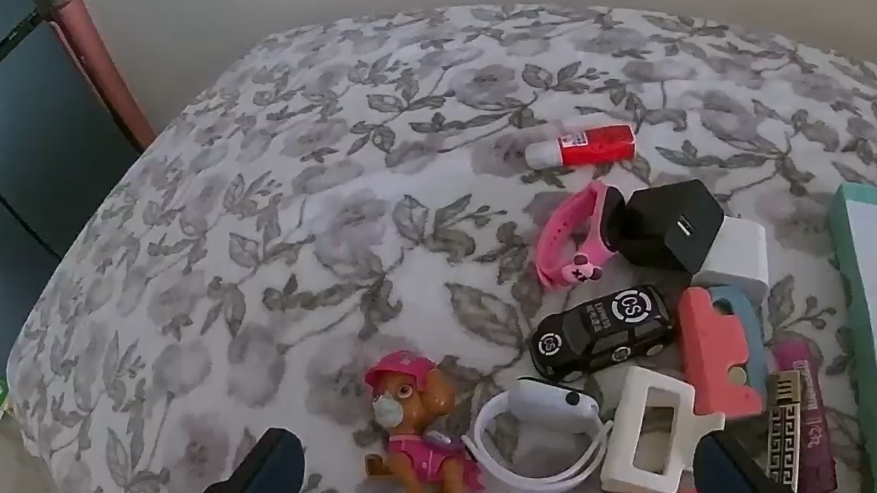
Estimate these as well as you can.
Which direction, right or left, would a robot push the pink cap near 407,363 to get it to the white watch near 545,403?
right

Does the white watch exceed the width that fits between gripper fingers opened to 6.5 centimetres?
no

